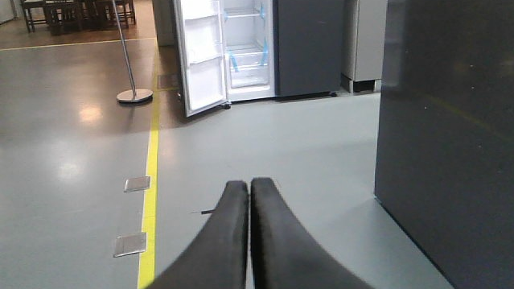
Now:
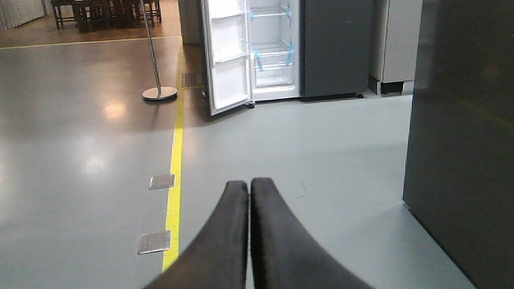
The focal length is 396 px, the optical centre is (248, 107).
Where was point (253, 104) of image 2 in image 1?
[229, 104]
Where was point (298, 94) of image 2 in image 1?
[273, 94]
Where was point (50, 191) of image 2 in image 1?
[22, 197]
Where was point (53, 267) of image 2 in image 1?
[27, 273]
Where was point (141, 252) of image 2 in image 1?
[117, 254]
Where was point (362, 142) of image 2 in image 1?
[335, 140]
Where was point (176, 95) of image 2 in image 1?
[151, 97]
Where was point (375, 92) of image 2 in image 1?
[348, 91]
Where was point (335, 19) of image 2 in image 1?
[308, 20]
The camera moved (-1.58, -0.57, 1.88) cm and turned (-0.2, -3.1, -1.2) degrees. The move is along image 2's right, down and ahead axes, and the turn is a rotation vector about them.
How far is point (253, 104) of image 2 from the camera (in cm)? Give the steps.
Same point in image 1: (229, 104)
Lens distortion: small
Without the rotation = (229, 104) rotated by (0.2, 3.1, 1.2) degrees = (251, 102)
Shift in x = 251 - 253 = -2 px, too small to triangulate
Estimated depth: about 272.8 cm
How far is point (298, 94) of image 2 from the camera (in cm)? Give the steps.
Same point in image 1: (273, 94)
Lens distortion: small
Without the rotation = (273, 94) rotated by (0.2, 3.1, 1.2) degrees = (295, 93)
Shift in x = 295 - 298 = -3 px, too small to triangulate
Estimated depth: about 281.8 cm
